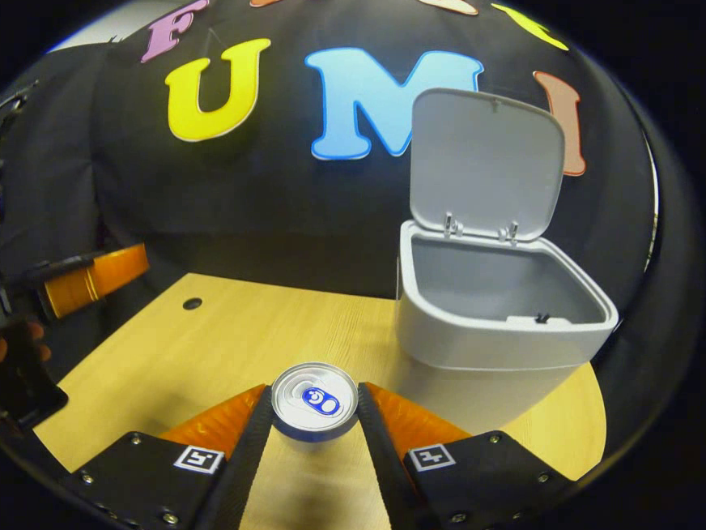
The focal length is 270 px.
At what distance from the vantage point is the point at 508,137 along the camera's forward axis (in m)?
0.22

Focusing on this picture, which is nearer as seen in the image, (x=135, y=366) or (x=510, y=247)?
(x=510, y=247)

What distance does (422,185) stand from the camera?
11.21 inches

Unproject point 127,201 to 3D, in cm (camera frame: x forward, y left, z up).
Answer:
(47.6, 59.1, 21.0)

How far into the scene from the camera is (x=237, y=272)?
0.64 metres

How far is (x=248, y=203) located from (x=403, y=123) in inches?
14.63

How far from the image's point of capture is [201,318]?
52.2 centimetres

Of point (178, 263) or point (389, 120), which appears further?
point (178, 263)

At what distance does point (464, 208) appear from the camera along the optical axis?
0.29 meters

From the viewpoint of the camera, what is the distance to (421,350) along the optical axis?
19.1 cm

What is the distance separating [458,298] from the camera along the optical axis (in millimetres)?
369

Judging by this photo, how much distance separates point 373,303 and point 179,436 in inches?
21.83

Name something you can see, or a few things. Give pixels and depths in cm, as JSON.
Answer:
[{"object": "white plastic desktop bin", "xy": [481, 343], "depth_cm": 17.5}, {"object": "pale wood worktop", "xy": [182, 350], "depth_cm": 42.5}]

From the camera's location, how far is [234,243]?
0.59m

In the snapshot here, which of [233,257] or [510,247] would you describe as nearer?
[510,247]

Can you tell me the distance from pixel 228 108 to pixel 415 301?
1.717 feet

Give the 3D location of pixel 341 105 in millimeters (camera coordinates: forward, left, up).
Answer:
(390, 8, 330)

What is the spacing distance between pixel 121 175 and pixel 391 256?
0.74 meters
